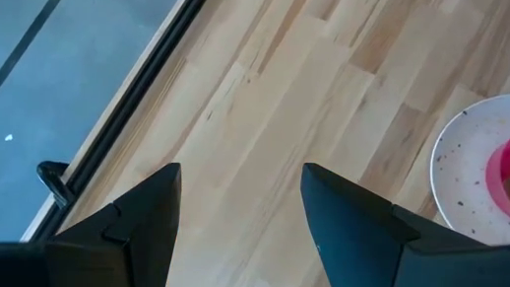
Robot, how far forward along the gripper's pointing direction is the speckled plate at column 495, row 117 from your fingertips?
10 in
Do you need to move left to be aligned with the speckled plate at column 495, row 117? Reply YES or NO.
NO
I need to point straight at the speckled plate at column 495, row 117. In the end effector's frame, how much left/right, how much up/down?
13 in to the right and 3 in down
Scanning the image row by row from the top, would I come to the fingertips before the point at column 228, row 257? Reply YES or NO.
YES
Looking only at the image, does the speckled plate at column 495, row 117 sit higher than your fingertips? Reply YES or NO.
YES
